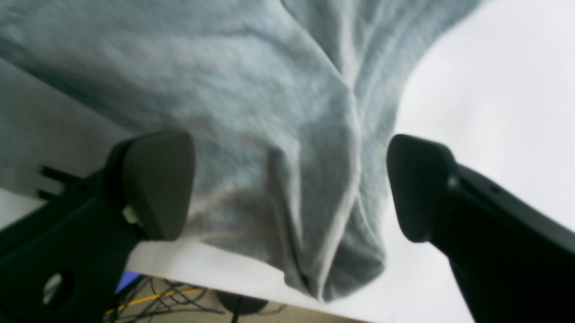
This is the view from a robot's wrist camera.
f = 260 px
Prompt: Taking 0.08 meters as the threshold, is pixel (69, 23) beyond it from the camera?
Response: Yes.

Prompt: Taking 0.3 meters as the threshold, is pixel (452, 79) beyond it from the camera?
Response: No.

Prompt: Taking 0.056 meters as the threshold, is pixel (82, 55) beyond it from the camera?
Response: Yes.

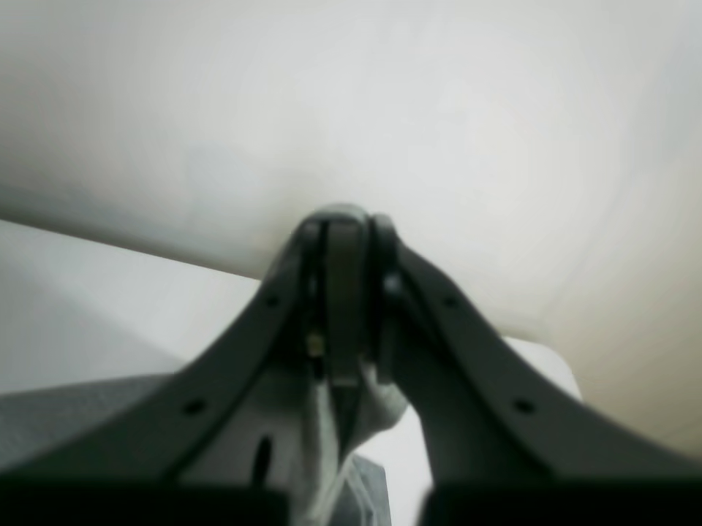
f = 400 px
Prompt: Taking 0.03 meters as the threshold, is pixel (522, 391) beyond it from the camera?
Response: Yes.

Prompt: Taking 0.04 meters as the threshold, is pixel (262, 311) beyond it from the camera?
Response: Yes.

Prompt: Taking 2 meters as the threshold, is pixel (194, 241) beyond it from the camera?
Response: No.

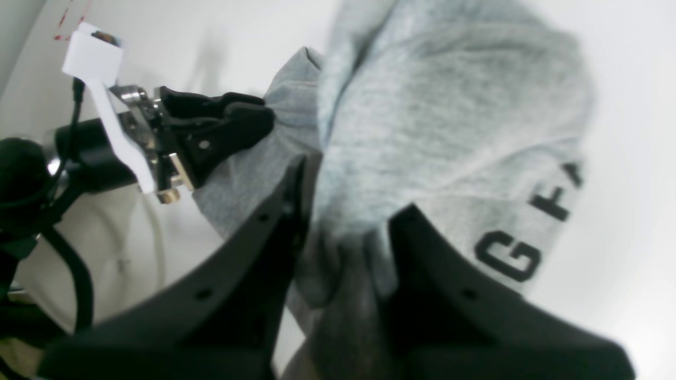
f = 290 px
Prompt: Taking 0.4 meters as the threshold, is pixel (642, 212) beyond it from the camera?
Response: No.

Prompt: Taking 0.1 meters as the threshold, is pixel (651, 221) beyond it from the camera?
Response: Yes.

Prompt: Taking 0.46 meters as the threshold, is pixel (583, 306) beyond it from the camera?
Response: No.

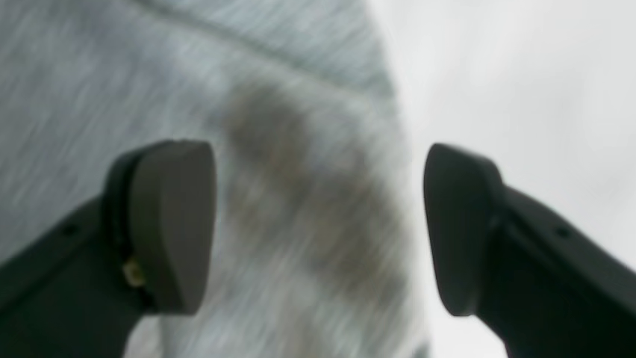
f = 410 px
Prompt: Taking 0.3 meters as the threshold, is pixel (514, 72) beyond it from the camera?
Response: No.

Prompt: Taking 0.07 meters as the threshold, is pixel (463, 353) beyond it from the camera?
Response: Yes.

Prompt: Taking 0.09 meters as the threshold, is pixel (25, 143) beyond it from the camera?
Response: Yes.

